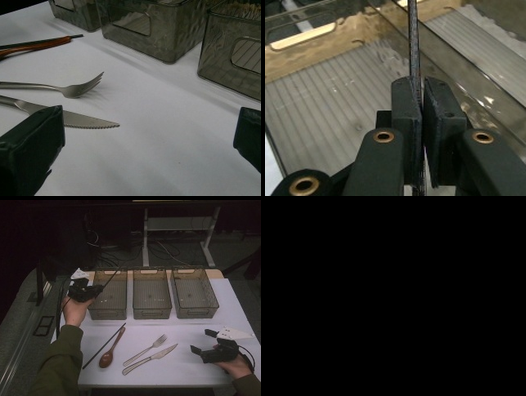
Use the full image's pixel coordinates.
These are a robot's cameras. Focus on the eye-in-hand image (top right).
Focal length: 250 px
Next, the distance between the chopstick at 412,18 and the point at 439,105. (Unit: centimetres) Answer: about 6.8 cm
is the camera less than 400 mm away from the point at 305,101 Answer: yes
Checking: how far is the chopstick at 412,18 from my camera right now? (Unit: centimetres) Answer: about 13.3 cm
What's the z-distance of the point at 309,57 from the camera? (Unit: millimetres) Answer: about 315 mm
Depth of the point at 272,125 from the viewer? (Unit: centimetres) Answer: about 26.6 cm
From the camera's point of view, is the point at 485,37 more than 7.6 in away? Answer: yes
